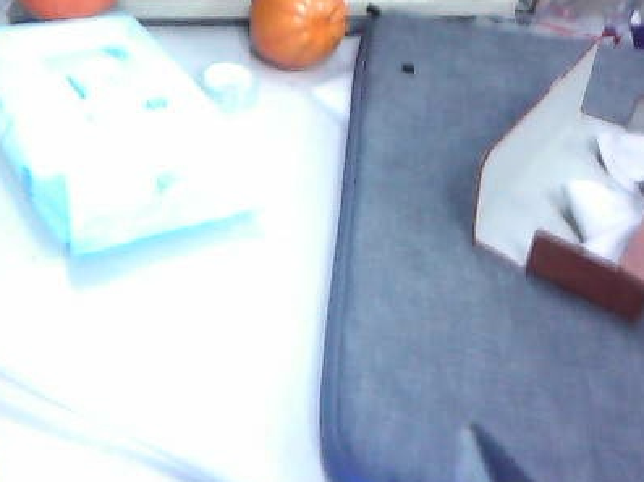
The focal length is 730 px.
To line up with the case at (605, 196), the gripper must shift right.
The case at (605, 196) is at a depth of 42.6 cm.
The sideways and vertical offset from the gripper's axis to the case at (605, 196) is 19.5 cm right and 15.5 cm down.
